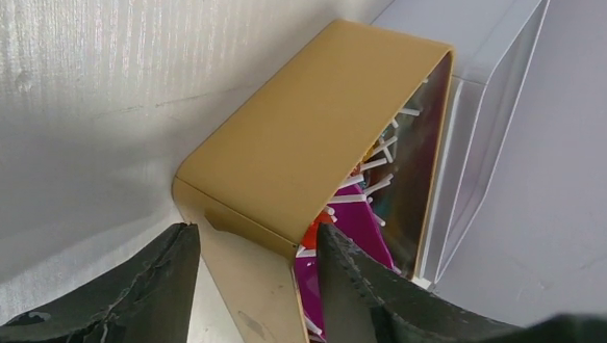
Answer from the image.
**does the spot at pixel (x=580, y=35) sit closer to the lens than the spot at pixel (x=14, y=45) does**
no

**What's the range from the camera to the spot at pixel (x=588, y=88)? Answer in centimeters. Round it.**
roughly 68 centimetres

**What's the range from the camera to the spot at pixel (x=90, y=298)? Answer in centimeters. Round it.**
roughly 8 centimetres

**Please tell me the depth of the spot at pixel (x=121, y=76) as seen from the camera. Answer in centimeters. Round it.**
roughly 11 centimetres

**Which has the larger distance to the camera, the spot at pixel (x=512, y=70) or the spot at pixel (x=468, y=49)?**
the spot at pixel (x=512, y=70)

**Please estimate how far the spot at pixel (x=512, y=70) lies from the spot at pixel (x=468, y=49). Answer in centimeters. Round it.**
roughly 10 centimetres

